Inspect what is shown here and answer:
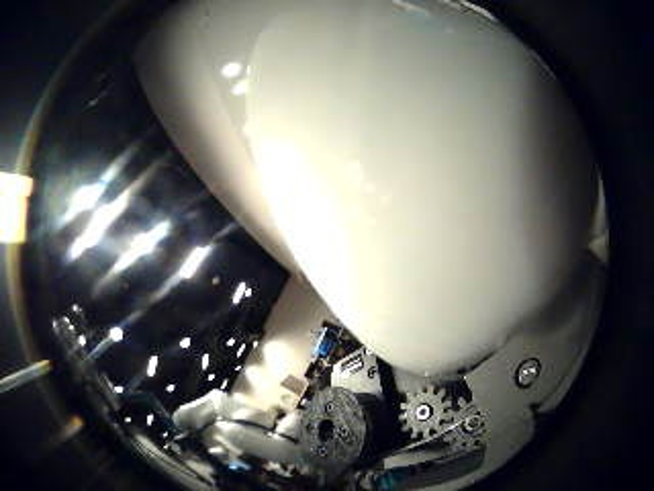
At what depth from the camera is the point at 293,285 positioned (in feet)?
21.524

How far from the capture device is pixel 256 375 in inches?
170.84

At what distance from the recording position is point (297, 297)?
620.1cm

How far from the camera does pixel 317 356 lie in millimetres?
4668

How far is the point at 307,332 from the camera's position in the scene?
528.8 cm

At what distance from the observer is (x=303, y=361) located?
4639mm

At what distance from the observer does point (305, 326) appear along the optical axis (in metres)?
5.439

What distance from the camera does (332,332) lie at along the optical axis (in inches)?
183.81
